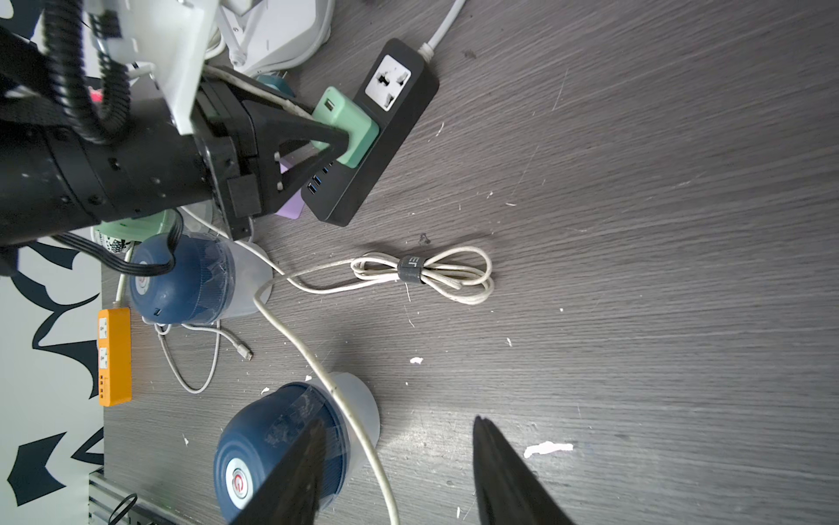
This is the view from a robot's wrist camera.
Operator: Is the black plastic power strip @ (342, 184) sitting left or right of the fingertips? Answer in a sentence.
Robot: To bring the tool in line with the black plastic power strip @ (342, 184), nudge it left.
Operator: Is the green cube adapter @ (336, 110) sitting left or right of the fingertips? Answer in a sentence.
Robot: To bring the tool in line with the green cube adapter @ (336, 110), nudge it left.
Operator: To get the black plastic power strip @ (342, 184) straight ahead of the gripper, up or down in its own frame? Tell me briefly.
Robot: It's up in the gripper's frame.
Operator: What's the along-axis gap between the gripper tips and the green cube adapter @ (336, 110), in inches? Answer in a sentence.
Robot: In the gripper's forward direction, the gap from the tips to the green cube adapter @ (336, 110) measures 7.0 in.
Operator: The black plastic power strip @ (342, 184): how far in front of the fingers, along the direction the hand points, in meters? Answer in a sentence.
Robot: Ignoring sideways offset, the black plastic power strip @ (342, 184) is ahead of the fingertips along the gripper's pointing direction by 0.207 m.
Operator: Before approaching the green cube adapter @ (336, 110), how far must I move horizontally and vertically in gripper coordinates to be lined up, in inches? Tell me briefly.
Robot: Move the gripper 2.0 in left and 3.4 in up.
